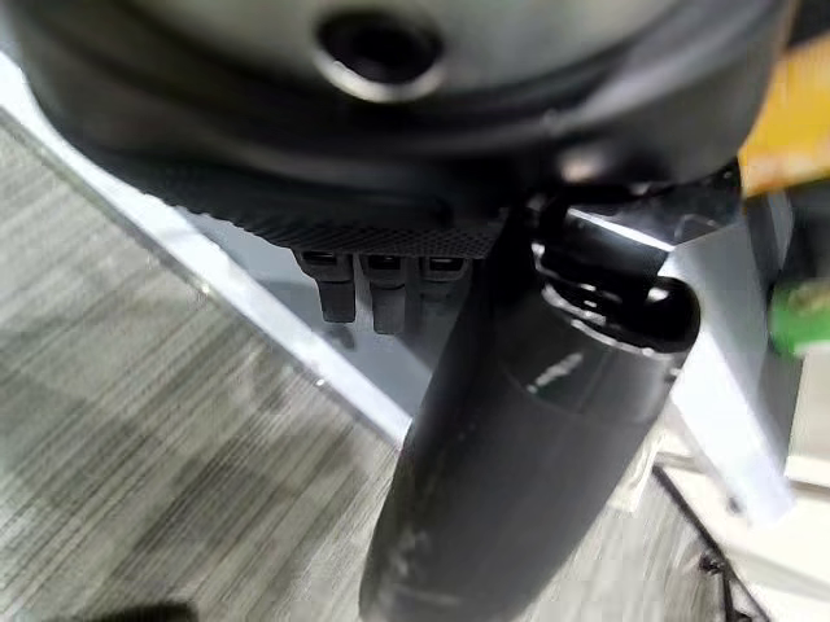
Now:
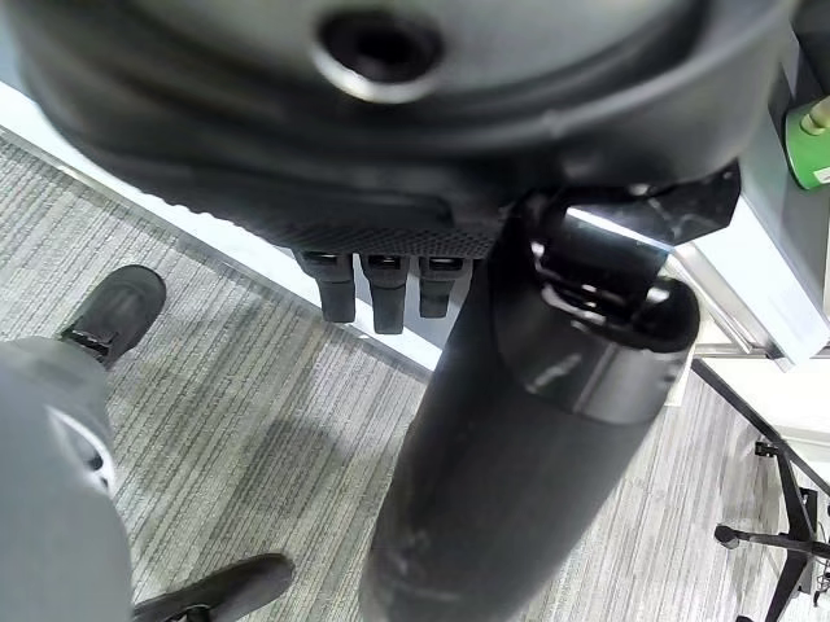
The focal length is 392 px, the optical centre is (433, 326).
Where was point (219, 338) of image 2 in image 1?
[179, 358]
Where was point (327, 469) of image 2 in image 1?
[258, 519]
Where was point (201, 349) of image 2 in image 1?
[157, 366]
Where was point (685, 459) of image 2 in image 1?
[630, 564]
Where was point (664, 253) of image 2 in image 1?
on the gripper
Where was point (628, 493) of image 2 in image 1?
[567, 592]
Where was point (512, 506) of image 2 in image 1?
on the gripper
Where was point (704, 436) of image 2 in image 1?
[652, 542]
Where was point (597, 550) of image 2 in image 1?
out of view
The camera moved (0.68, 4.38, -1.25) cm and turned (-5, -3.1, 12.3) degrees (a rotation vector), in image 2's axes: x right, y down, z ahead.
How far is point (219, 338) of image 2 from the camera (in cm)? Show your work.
Match in image 1: (179, 358)
Lens distortion: small
With the camera's turn undone = (179, 358) rotated by (5, 3.1, -12.3) degrees = (218, 372)
Shift in y = 372 − 338 = 34 px
Pixels from centre = 372 − 326 = 46 px
Depth = (focal length × move down − pixels from centre × move ahead) ÷ shift = (392 × 4.38 − 46 × (-1.25)) ÷ 34 = (1716.96 − (-57.5)) ÷ 34 = 1774.46 ÷ 34 = 52.2 cm
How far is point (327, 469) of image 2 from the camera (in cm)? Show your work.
Match in image 1: (258, 519)
Lens distortion: small
With the camera's turn undone = (258, 519) rotated by (5, 3.1, -12.3) degrees = (328, 503)
Shift in y = 503 − 469 = 34 px
Pixels from centre = 503 − 326 = 177 px
Depth = (focal length × move down − pixels from centre × move ahead) ÷ shift = (392 × 4.38 − 177 × (-1.25)) ÷ 34 = (1716.96 − (-221.25)) ÷ 34 = 1938.21 ÷ 34 = 57.0 cm
